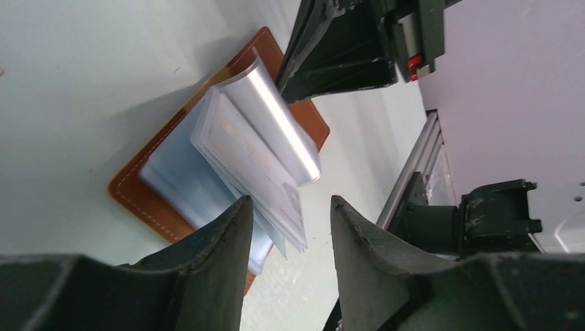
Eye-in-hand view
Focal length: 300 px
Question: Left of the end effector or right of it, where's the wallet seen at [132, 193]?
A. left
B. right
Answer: A.

